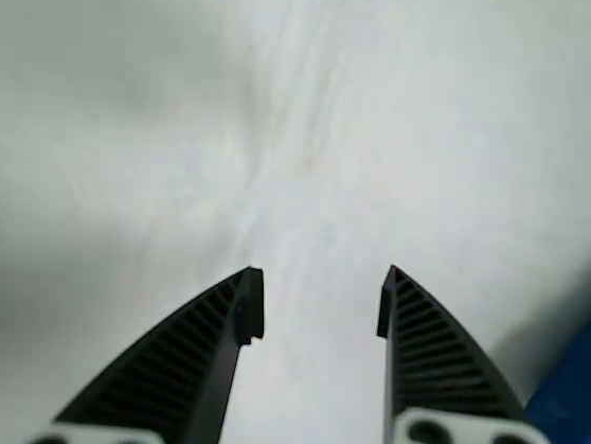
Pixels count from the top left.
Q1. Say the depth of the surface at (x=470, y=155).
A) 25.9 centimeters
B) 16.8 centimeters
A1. B

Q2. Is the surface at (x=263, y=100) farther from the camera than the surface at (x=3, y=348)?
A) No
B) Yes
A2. A

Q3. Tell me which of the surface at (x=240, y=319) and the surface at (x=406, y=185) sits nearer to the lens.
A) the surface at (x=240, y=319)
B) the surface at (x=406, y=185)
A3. A

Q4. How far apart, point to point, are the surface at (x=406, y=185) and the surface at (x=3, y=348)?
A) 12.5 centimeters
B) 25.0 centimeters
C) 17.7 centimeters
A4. C

